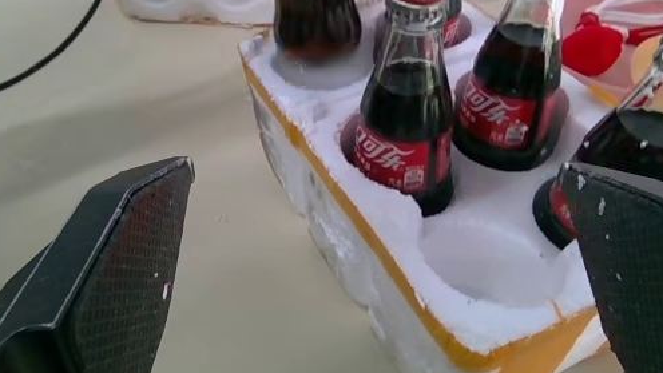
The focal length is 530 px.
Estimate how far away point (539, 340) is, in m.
0.210
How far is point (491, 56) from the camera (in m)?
0.287
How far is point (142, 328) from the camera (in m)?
0.075
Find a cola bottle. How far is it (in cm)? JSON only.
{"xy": [403, 142], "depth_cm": 26.4}
